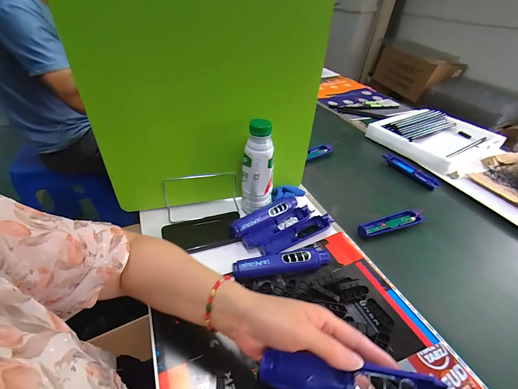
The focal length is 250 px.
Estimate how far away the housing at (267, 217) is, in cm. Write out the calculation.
Opposite edges: (231, 232), (297, 200)
Physical size ≈ 15.3 cm
Apparent size = √((297 − 231)² + (232 − 200)²) = 73 px
Depth = focal length × physical size / apparent size = 250 × 15.3 / 73 = 52.4 cm
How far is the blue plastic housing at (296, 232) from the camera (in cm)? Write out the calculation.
Opposite edges: (260, 252), (330, 218)
Physical size ≈ 15.5 cm
Apparent size = √((330 − 260)² + (252 − 218)²) = 78 px
Depth = focal length × physical size / apparent size = 250 × 15.5 / 78 = 49.7 cm
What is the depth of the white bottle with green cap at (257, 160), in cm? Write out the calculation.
Opposite edges: (259, 118), (256, 210)
Physical size ≈ 18.0 cm
Apparent size = √((259 − 256)² + (210 − 118)²) = 92 px
Depth = focal length × physical size / apparent size = 250 × 18.0 / 92 = 48.9 cm
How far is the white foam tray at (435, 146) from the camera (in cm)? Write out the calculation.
Opposite edges: (365, 133), (505, 140)
Physical size ≈ 49.0 cm
Apparent size = √((505 − 365)² + (140 − 133)²) = 140 px
Depth = focal length × physical size / apparent size = 250 × 49.0 / 140 = 87.5 cm
